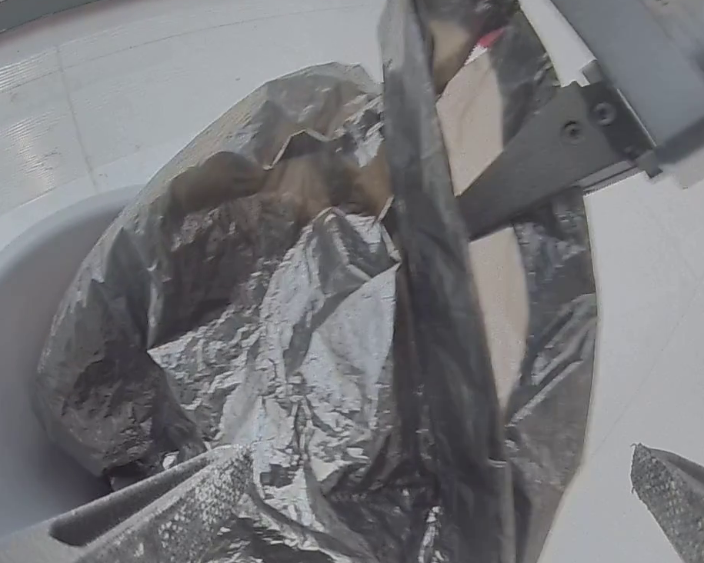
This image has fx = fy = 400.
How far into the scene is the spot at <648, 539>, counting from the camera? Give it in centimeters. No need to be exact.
40 centimeters
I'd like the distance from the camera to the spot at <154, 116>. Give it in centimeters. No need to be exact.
46 centimeters
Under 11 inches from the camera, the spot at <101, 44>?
No
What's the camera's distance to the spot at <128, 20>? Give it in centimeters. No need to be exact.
50 centimeters
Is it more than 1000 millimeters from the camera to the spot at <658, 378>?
No
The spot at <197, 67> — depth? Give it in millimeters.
498 millimeters
